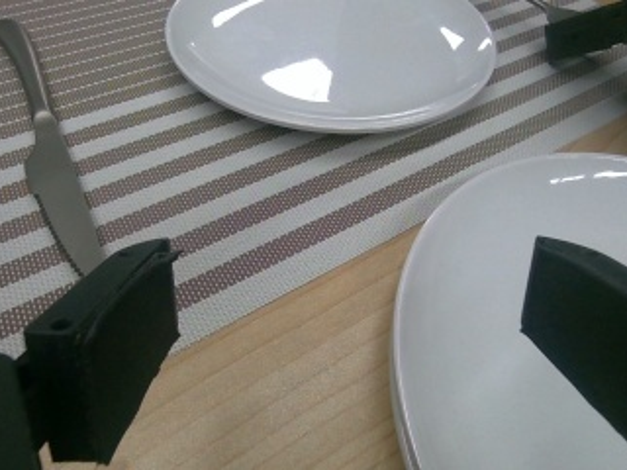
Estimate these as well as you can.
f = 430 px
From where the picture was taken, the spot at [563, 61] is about 285 mm away.
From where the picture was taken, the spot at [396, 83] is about 252 mm away.
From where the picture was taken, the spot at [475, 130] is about 238 mm away.
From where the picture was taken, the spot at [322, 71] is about 255 mm away.
